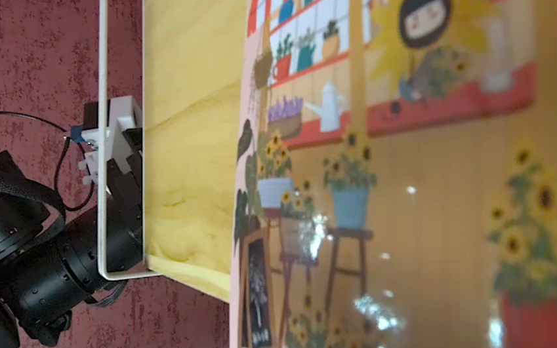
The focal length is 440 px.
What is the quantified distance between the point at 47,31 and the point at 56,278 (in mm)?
450

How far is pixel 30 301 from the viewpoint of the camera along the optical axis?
32.8 centimetres

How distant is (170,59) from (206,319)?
24.24 inches

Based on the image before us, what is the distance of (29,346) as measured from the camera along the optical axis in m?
0.617

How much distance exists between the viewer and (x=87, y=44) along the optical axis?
2.207ft

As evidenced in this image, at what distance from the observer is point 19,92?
620 mm

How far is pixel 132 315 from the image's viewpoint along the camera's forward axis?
697 millimetres

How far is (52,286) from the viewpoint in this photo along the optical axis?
0.331 meters

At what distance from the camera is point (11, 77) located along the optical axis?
24.16 inches

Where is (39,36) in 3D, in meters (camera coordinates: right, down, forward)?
(-0.355, -0.191, 0.635)

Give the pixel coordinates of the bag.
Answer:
(426,115)

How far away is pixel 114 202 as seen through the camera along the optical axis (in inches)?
13.37

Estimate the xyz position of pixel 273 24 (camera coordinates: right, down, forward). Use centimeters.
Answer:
(-0.2, -4.2, 13.1)

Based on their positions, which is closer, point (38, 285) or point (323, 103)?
point (323, 103)

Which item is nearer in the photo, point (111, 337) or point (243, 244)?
point (243, 244)

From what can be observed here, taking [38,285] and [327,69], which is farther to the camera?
[38,285]

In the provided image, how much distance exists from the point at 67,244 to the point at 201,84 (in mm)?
208

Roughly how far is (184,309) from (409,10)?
0.726 meters
